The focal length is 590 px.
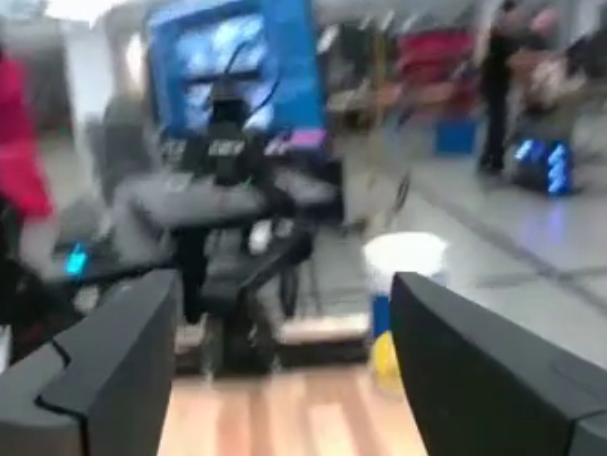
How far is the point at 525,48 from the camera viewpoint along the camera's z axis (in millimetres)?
5415

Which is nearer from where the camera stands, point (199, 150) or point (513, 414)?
point (513, 414)

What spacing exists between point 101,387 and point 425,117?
6.051 meters

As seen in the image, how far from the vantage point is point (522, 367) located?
0.241 ft

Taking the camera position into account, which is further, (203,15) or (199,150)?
(203,15)

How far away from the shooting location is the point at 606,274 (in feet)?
11.888

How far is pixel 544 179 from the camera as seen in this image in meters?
5.350

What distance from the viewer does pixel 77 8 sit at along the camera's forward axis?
469.5 centimetres

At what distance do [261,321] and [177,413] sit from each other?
0.203m

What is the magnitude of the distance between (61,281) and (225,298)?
0.842 feet

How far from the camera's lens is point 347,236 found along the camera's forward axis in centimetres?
436.7

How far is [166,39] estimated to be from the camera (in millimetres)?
1667

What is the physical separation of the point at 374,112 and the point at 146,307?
19.446 ft

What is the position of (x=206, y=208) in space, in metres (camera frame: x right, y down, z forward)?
(-0.228, -0.045, 1.364)

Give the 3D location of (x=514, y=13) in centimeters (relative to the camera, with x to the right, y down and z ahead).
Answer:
(185.1, -190.4, 538.1)

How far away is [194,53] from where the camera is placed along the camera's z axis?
62.38 inches

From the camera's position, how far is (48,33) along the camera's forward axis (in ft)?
15.393

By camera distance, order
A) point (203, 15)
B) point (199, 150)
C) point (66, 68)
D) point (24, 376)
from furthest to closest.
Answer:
point (66, 68), point (203, 15), point (199, 150), point (24, 376)

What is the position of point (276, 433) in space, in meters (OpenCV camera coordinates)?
(-0.039, 0.271, 0.801)

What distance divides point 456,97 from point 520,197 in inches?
47.08

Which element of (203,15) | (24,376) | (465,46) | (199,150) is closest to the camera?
(24,376)

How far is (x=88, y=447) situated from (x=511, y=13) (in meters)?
5.963

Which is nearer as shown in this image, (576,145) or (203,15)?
(203,15)
